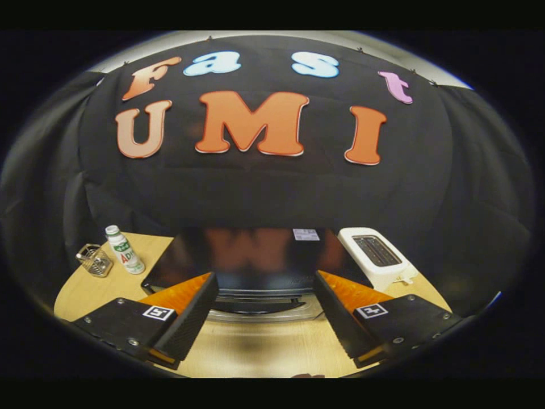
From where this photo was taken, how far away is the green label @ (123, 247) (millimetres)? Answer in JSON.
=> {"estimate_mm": 355}
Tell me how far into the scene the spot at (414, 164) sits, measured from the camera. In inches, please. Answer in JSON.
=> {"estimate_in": 26.3}
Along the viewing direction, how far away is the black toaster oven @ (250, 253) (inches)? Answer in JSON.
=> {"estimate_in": 12.6}
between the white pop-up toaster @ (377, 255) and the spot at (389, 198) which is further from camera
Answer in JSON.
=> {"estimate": "spot at (389, 198)"}
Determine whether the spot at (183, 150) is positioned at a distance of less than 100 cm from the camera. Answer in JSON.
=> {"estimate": true}
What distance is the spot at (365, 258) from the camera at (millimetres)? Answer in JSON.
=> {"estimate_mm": 370}
